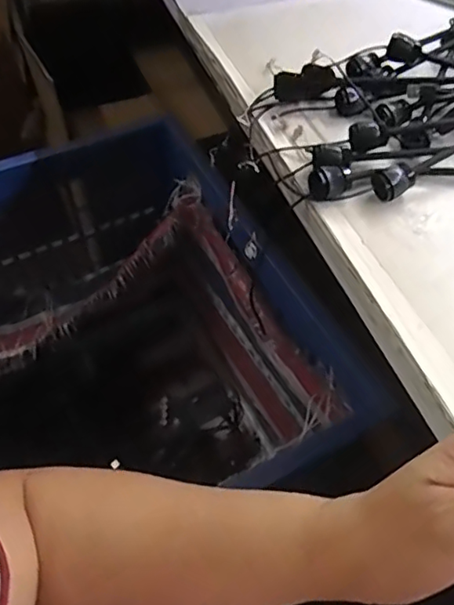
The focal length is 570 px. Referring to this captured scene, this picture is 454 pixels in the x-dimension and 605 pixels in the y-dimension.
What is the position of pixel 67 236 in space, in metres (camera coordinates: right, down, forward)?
(-0.287, -0.121, 1.039)

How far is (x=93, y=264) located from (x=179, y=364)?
0.888 feet

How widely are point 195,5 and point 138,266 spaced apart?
0.425 metres

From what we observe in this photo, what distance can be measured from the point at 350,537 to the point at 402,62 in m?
0.516

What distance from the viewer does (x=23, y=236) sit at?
990 millimetres

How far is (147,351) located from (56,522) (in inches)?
35.94

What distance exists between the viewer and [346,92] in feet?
1.836

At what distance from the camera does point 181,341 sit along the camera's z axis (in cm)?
123.2

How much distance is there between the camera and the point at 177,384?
46.37 inches

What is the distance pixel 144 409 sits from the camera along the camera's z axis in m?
1.156

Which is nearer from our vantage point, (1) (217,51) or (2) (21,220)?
(1) (217,51)

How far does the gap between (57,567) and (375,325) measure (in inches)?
10.58

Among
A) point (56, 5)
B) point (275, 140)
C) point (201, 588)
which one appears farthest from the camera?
point (56, 5)

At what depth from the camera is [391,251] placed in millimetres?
471

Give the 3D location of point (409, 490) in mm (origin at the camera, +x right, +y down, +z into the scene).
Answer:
(75, 77, 234)

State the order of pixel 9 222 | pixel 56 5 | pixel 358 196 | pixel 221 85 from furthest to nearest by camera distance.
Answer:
pixel 56 5 > pixel 9 222 > pixel 221 85 > pixel 358 196

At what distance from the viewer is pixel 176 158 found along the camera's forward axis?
3.315 ft

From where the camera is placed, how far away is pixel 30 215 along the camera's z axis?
0.957m

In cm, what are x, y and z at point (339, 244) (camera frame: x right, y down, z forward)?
(9.4, -4.9, 47.3)

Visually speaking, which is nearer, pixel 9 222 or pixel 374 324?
pixel 374 324

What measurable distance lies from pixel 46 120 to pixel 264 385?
684mm

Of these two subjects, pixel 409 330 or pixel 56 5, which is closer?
pixel 409 330

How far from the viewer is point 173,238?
3.191 feet
